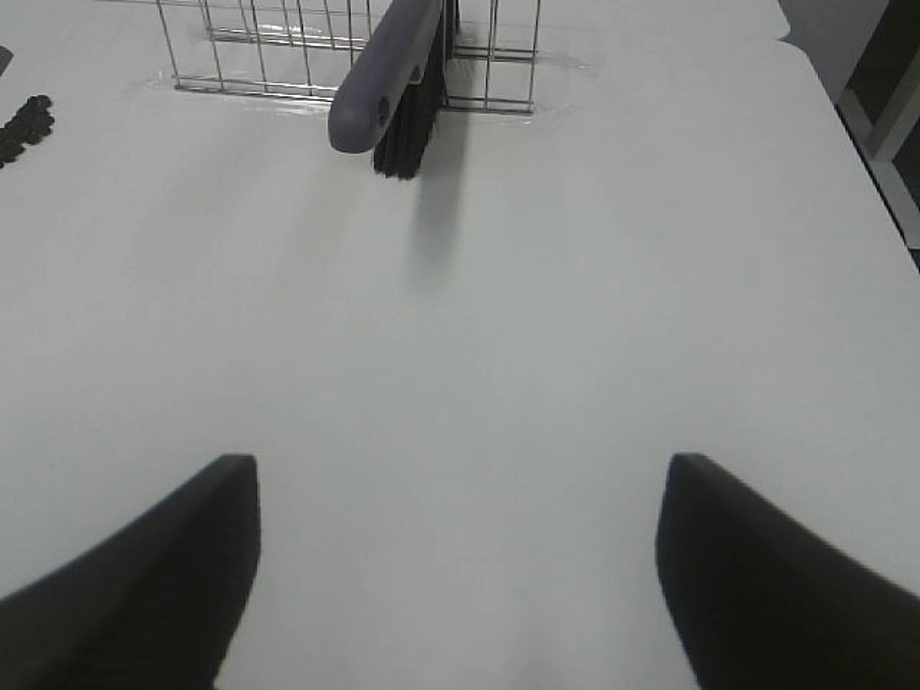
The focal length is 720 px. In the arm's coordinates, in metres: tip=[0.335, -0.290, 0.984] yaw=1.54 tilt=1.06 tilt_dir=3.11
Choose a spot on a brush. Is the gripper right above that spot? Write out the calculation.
Brush: at (391, 79)
Going straight down, the gripper lands: below the image
Offset right in the image ≈ -0.031 m
Offset up in the image ≈ 0.298 m
Image right, in the arm's axes = (cos(yaw), sin(yaw)) = (cos(1.54), sin(1.54)) = (0.031, 1.000)
Image up, in the arm's axes = (-sin(yaw), cos(yaw)) = (-1.000, 0.031)
Move = offset right × image right + offset up × image up = -0.031 × (0.031, 1.000) + 0.298 × (-1.000, 0.031) = (-0.299, -0.022) m
New position = tip + move = (0.335, -0.290) + (-0.299, -0.022) = (0.036, -0.312) m
Distance to move = √((-0.299)² + (-0.022)²) = 0.300 m
Lined up (within 0.02 m)? 0.300 ≥ 0.02, so no
